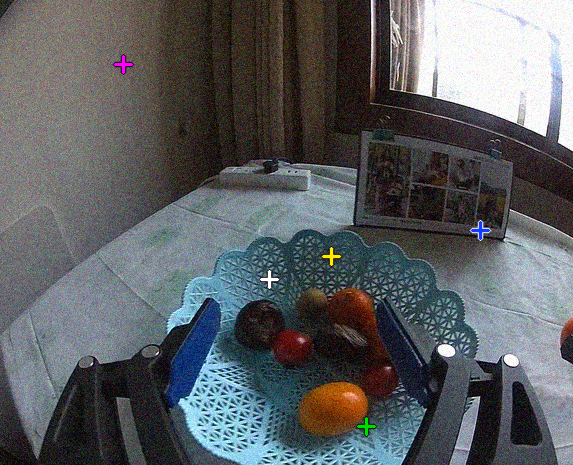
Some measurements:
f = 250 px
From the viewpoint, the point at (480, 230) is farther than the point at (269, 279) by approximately 9 centimeters.
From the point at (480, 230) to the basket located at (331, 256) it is 29 centimeters.
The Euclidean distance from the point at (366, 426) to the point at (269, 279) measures 15 centimeters.
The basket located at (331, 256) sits 24 centimeters from the camera.
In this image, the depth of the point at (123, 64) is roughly 44 centimeters.
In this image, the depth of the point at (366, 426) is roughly 12 centimeters.
